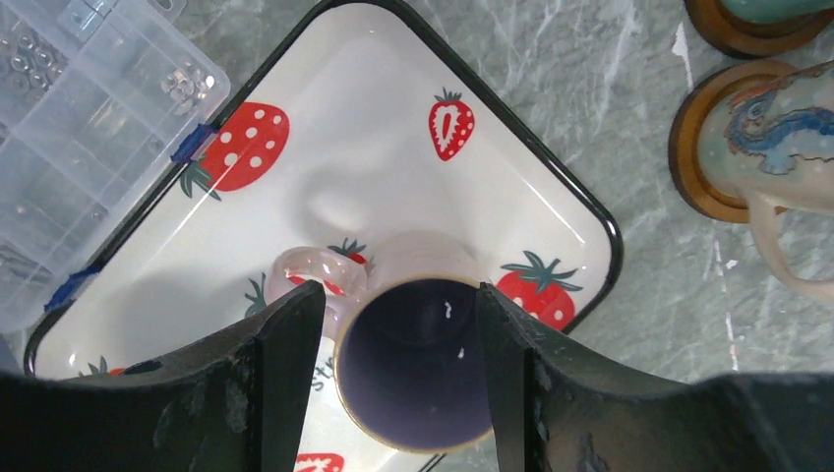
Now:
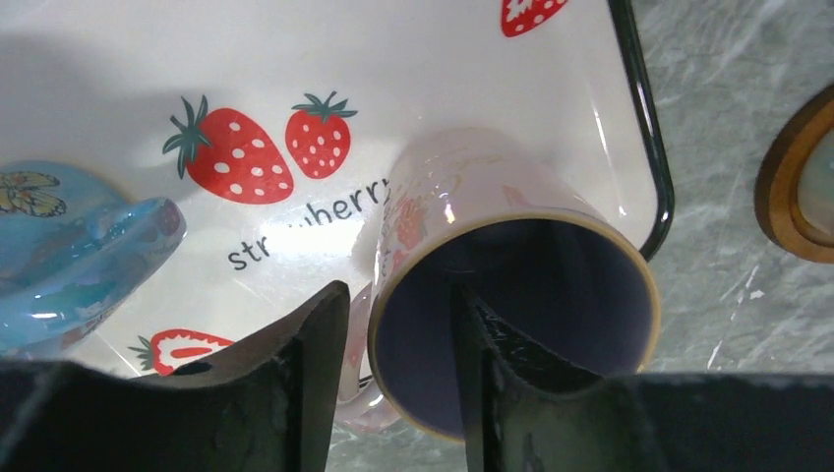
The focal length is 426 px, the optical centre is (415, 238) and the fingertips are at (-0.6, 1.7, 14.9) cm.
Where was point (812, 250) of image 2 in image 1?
[746, 214]
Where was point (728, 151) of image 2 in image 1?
[639, 170]
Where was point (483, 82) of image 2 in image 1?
[441, 193]
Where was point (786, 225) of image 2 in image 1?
[713, 204]
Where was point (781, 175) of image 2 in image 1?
[685, 172]
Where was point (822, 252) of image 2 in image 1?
[749, 213]
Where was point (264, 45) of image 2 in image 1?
[293, 226]
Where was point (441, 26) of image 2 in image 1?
[399, 171]
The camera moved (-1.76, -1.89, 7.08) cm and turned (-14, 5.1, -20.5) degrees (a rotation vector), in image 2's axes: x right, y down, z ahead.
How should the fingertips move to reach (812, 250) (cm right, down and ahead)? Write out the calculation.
Same point in image 1: (746, 214)
Lens distortion: small
With the camera's turn undone = (746, 214) rotated by (14, -5.1, 20.5) degrees = (699, 221)
Parallax in x = 699 − 812 = -113 px
Pixels from centre = 699 − 415 = 284 px
Depth = (focal length × move right − pixels from centre × move ahead) / parallax = (426 × (-1.76) − 284 × 7.08) / (-113) = (-749.76 − 2010.72) / (-113) = -2760.48 / (-113) = 24.4 cm
Right of the camera ≈ 23.1 cm
Down from the camera ≈ 0.7 cm
From the fingertips = (right, down, depth) − fingertips = (23.1, 0.7, 24.4) − (-0.6, 1.7, 14.9) = (23.7, -1.0, 9.5) cm
Between the fingers? no
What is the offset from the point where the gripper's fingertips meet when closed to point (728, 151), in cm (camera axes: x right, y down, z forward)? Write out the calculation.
Same point in image 1: (639, 170)
Lens distortion: small
With the camera's turn undone = (639, 170) rotated by (14, -5.1, 20.5) degrees = (630, 144)
Parallax in x = 630 − 728 = -98 px
Pixels from centre = 630 − 415 = 215 px
Depth = (focal length × move right − pixels from centre × move ahead) / parallax = (426 × (-1.76) − 215 × 7.08) / (-98) = (-749.76 − 1522.2) / (-98) = -2271.96 / (-98) = 23.2 cm
Right of the camera ≈ 17.3 cm
Down from the camera ≈ -4.8 cm
From the fingertips = (right, down, depth) − fingertips = (17.3, -4.8, 23.2) − (-0.6, 1.7, 14.9) = (17.9, -6.5, 8.3) cm
Between the fingers? no
